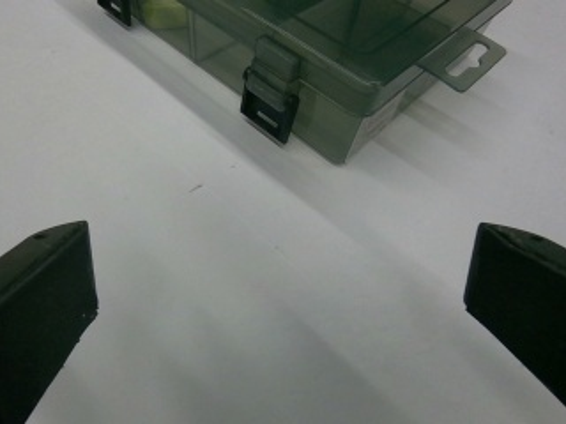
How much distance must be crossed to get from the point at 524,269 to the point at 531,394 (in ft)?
0.252

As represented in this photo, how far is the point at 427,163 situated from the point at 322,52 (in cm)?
7.4

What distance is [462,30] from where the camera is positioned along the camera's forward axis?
0.553ft

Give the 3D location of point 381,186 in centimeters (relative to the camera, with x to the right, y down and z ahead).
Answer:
(4.2, -1.1, 17.0)

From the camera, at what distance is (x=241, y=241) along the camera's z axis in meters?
0.146

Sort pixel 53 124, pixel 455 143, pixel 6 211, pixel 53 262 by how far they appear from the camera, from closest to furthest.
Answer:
1. pixel 53 262
2. pixel 6 211
3. pixel 53 124
4. pixel 455 143

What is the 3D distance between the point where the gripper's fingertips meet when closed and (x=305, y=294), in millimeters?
35

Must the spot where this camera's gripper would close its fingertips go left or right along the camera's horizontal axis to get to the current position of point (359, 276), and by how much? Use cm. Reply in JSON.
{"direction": "right", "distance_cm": 3.0}

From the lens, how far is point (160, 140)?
0.550ft

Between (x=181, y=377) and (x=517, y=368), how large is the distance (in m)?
0.112

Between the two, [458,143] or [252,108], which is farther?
[458,143]

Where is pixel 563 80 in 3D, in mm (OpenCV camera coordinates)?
(155, -73, 228)

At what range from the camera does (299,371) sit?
0.408 feet

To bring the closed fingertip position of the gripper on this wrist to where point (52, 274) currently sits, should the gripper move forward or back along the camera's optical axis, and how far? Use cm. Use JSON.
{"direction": "back", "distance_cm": 4.5}

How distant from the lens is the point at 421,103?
0.203 meters

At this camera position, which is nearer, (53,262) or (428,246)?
(53,262)

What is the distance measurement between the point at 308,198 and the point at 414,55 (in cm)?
6.7

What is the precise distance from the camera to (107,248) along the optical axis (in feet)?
0.449

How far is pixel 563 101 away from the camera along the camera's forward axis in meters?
0.218

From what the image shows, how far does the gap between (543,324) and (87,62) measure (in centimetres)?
21.1

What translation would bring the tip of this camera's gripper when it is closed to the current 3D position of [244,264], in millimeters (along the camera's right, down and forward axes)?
(-12, 11, 29)

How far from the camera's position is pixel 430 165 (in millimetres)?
181

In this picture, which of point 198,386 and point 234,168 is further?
point 234,168

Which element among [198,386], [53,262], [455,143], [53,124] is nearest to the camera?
[53,262]

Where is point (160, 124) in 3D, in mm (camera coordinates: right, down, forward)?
(-57, -40, 173)

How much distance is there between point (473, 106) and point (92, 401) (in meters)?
0.214

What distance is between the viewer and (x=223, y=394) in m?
0.117
